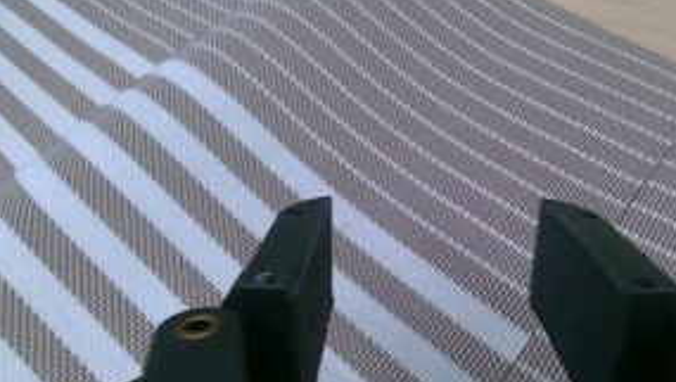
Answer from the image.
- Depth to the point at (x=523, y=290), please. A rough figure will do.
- ~18 cm
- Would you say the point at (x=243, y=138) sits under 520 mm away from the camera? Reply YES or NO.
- YES
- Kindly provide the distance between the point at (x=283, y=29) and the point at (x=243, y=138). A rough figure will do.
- ~7 cm
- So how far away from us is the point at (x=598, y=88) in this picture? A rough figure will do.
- ~22 cm
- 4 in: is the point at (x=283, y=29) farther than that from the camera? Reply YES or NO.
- YES
